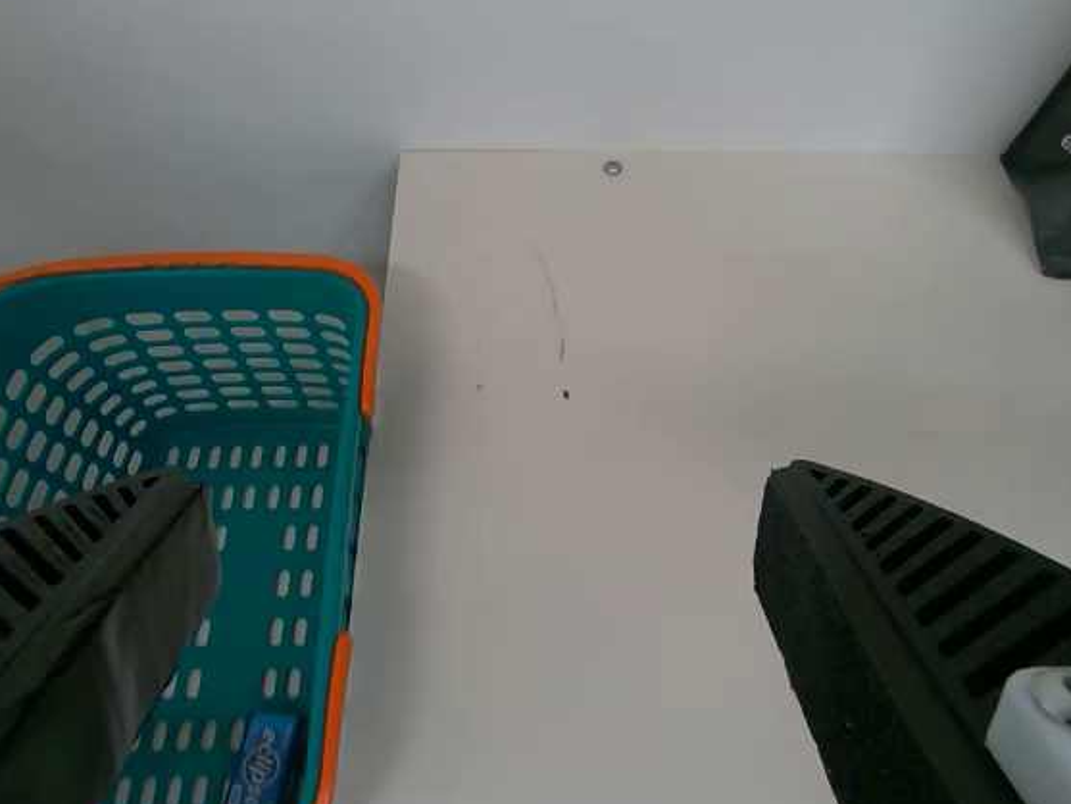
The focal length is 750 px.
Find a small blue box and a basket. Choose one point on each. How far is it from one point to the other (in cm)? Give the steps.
Small blue box: pixel (262, 762), depth ≈ 50.4 cm
Basket: pixel (79, 374), depth ≈ 54.5 cm
Gap in the image plane ≈ 30.4 cm
Depth gap = 54.5 − 50.4 = 4.1 cm
Straight-line distance = √(gap in the image plane² + depth gap²) = √(30.4² + 4.1²) = 30.7 cm
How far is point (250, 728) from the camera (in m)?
0.515
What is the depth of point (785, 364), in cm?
51.2
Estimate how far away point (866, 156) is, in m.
0.603
